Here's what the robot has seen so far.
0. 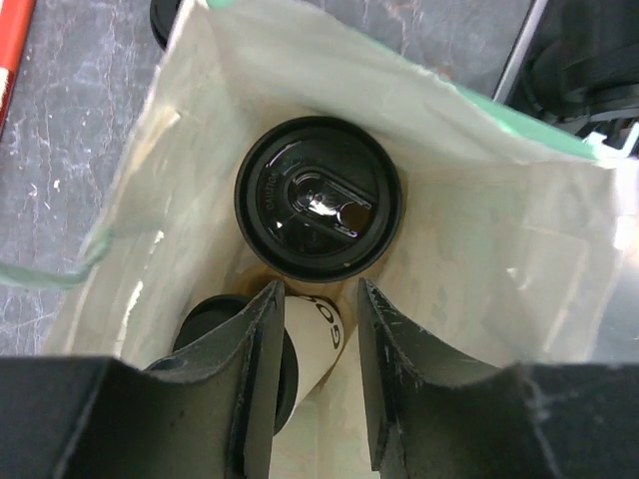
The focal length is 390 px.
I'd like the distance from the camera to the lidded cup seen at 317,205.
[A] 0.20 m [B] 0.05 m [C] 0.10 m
[A] 0.20 m
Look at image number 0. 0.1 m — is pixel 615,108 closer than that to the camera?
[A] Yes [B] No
[B] No
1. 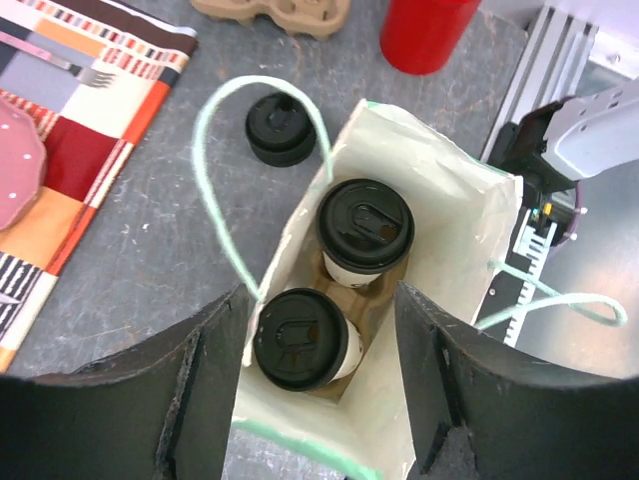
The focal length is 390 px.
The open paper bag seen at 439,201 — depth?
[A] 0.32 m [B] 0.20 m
[A] 0.32 m
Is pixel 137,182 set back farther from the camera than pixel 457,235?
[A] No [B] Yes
[B] Yes
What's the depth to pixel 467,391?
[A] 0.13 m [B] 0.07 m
[B] 0.07 m
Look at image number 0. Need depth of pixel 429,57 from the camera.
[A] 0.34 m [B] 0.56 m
[A] 0.34 m
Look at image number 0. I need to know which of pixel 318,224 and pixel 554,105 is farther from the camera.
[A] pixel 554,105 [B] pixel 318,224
[A] pixel 554,105
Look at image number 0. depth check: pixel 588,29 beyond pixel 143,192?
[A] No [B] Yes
[B] Yes
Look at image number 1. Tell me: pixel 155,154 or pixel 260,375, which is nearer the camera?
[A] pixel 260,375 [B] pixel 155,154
[A] pixel 260,375
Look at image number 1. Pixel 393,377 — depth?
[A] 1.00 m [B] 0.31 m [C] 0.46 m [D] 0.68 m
[B] 0.31 m
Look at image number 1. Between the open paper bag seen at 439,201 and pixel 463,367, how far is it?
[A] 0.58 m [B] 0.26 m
[B] 0.26 m
